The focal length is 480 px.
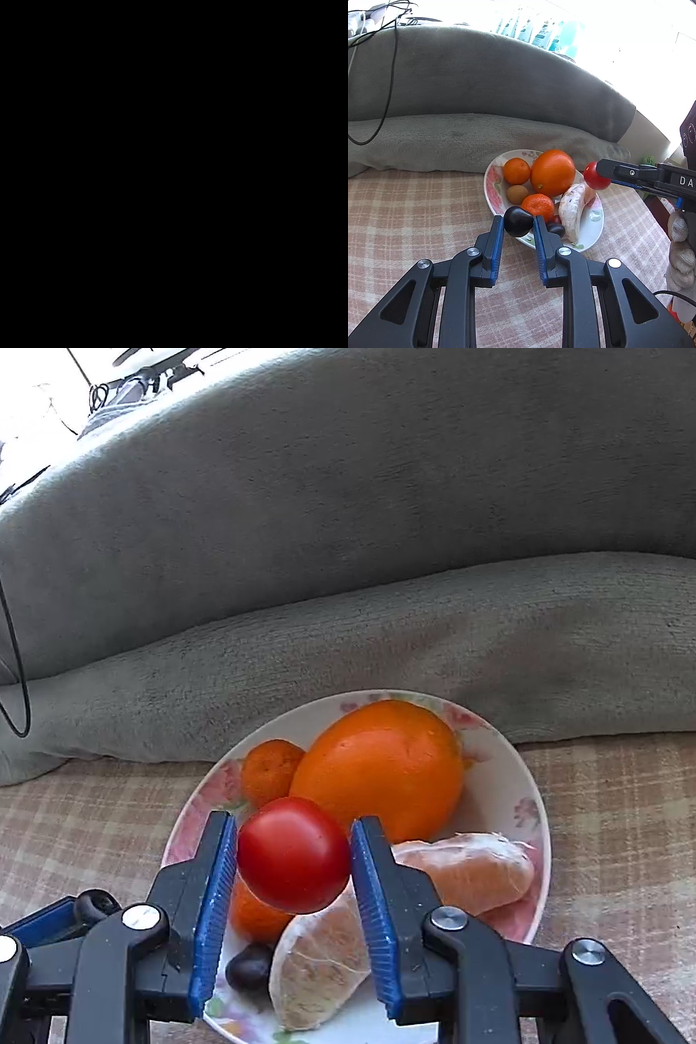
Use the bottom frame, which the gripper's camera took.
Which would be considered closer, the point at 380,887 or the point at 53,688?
the point at 380,887

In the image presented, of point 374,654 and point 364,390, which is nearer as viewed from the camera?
point 364,390

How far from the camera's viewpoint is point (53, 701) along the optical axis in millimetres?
298

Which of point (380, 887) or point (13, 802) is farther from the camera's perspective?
point (13, 802)

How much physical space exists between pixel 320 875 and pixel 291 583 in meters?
0.169

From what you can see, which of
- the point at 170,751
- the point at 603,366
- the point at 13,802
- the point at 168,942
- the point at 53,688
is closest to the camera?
the point at 168,942

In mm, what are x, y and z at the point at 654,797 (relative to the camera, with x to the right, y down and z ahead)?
(146, 46, 186)

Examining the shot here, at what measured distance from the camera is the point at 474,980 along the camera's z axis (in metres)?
0.062

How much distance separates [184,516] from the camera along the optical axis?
0.220 metres

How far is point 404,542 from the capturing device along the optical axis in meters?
0.217

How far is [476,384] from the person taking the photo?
0.504 feet

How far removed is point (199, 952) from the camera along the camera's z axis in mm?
69

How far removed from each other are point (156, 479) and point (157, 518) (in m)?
0.024

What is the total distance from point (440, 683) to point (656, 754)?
118 mm

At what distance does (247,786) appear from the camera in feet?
0.725

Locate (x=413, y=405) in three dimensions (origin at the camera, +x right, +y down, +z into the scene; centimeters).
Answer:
(3.0, -11.7, 16.6)

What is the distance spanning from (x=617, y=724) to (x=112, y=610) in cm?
29.7

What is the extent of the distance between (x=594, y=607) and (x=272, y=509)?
6.08 inches

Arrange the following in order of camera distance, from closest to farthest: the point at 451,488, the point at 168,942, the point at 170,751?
the point at 168,942 → the point at 451,488 → the point at 170,751

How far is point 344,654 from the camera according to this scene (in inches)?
9.34

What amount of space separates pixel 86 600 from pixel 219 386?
0.169 metres

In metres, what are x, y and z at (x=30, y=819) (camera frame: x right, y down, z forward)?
(-0.262, 0.104, 0.321)

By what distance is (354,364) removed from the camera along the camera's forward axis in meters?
0.156
